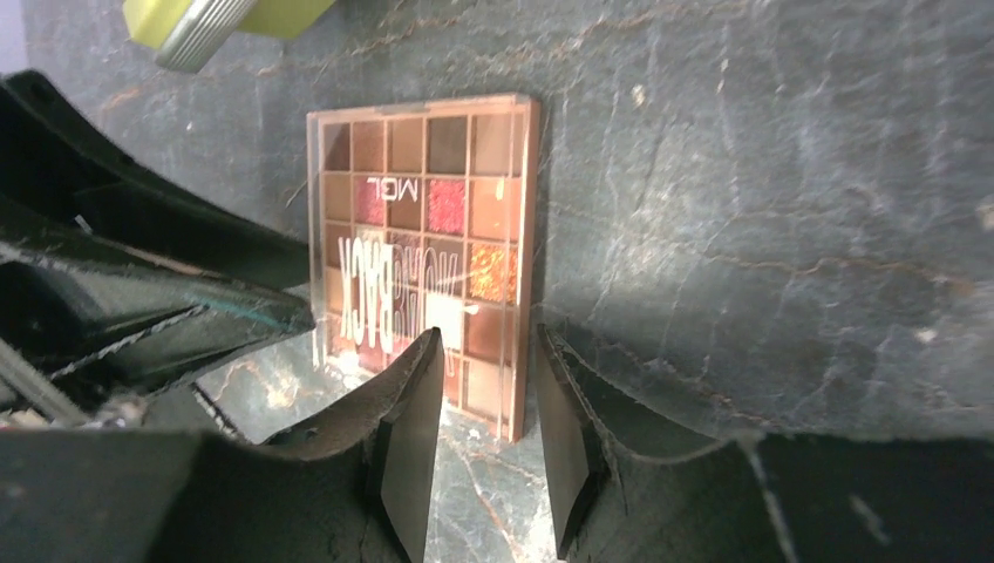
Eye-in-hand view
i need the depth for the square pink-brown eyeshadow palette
~0.174 meters

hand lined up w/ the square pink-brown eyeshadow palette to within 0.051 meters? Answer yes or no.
yes

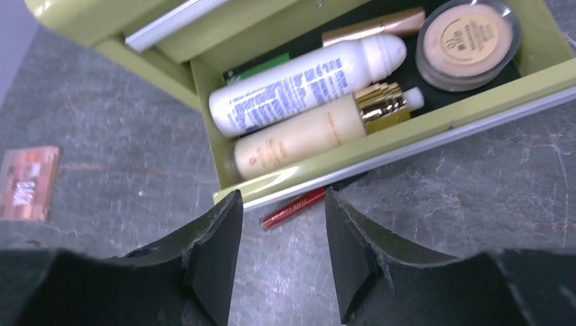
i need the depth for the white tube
~0.221 meters

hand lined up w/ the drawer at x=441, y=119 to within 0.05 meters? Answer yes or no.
no

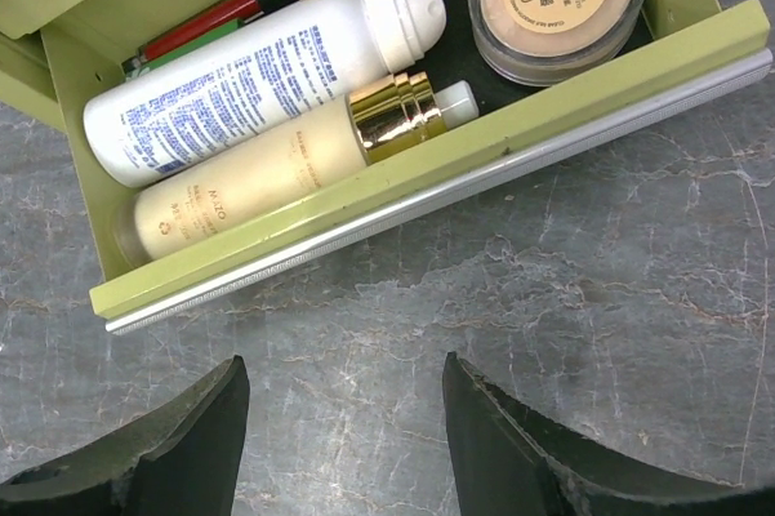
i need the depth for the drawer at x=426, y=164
~0.181 meters

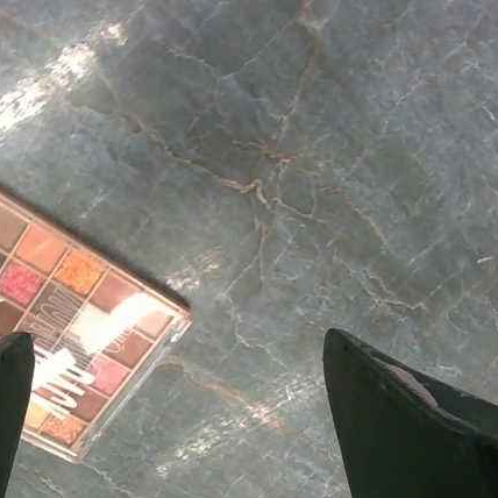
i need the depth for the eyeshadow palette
~0.229 meters

